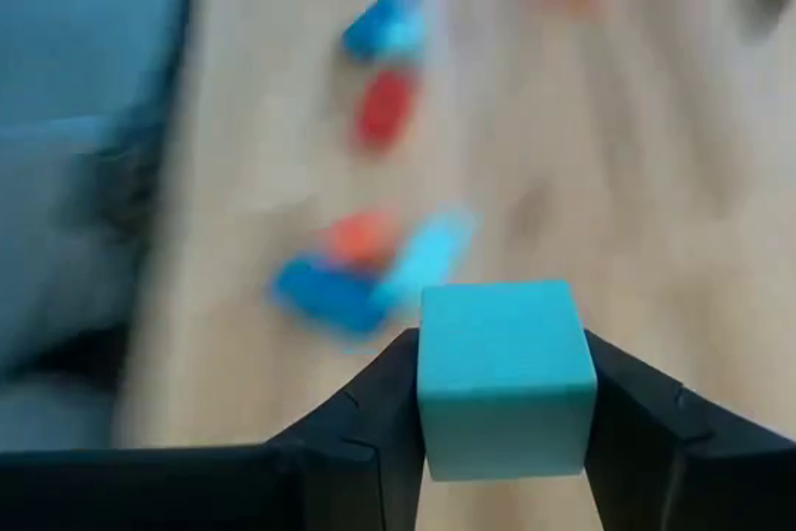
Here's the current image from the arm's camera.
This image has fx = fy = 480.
To grasp the teal cube, the gripper must open about 3.0 centimeters.
From the look of it, the teal cube is 8.0 centimeters from the camera.
